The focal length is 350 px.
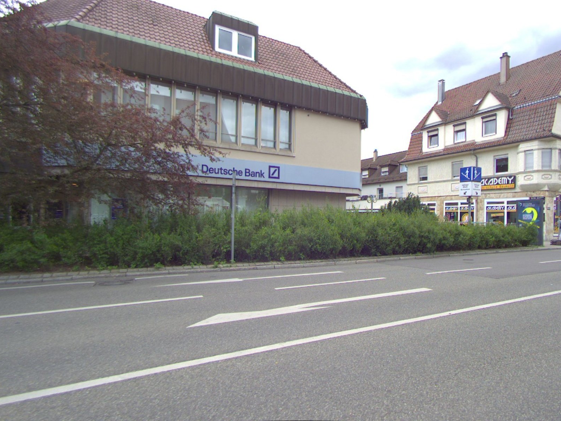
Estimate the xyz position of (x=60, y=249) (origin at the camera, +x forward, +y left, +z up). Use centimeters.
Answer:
(955, 580, -99)

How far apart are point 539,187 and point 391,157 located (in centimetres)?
2124

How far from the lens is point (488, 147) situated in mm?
27365

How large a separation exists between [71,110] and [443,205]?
30.0 meters

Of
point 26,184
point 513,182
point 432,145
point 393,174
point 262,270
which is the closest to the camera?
point 262,270

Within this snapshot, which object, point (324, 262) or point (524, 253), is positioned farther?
point (524, 253)

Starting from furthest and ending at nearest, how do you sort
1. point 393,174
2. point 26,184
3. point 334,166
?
point 393,174, point 334,166, point 26,184

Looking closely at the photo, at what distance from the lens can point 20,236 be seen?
9.61m

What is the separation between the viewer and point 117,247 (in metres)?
9.75

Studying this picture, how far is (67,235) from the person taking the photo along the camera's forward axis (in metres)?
9.64

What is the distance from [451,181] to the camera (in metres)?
30.4

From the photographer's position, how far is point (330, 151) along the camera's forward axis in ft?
62.6

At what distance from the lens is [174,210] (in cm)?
1210

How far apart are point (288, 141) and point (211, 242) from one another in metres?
9.32

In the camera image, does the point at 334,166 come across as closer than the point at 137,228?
No

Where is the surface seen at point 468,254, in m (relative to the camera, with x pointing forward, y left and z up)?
(13.54, -7.64, -1.72)

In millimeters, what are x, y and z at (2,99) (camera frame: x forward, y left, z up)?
(10563, 7993, 3071)

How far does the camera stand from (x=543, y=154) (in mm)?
23767

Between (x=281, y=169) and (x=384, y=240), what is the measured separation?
6726mm

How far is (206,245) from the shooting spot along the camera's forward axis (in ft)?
34.8

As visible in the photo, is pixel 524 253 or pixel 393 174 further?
pixel 393 174

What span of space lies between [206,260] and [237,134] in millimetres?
7777

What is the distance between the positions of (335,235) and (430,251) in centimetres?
455
